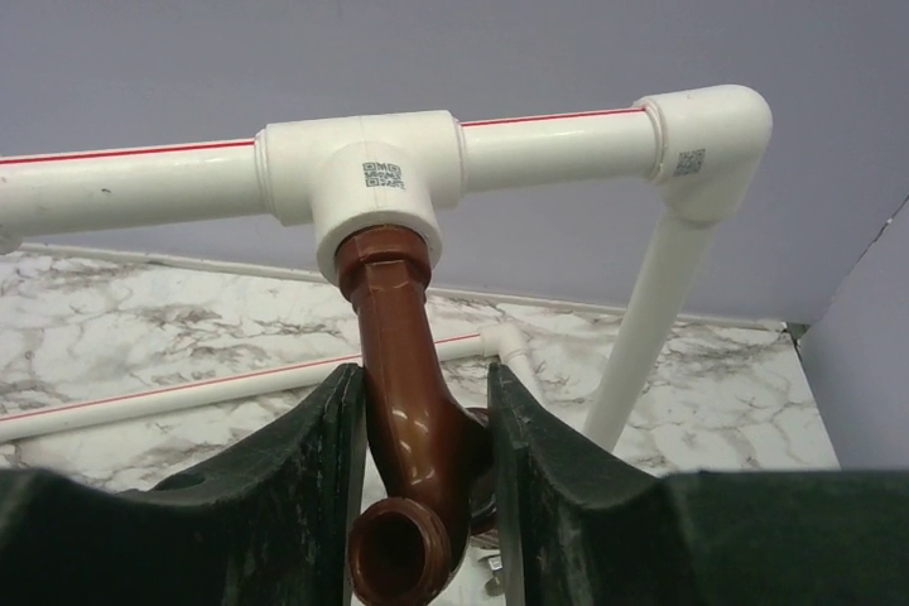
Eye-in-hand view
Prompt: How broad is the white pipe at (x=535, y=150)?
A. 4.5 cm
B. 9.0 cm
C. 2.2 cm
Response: C. 2.2 cm

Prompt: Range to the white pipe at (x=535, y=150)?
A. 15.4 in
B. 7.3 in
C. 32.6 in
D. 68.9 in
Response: B. 7.3 in

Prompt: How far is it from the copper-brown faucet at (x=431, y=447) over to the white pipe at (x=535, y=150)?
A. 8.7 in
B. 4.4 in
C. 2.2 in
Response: B. 4.4 in

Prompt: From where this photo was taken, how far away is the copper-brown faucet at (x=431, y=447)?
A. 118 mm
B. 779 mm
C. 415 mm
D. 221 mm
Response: A. 118 mm

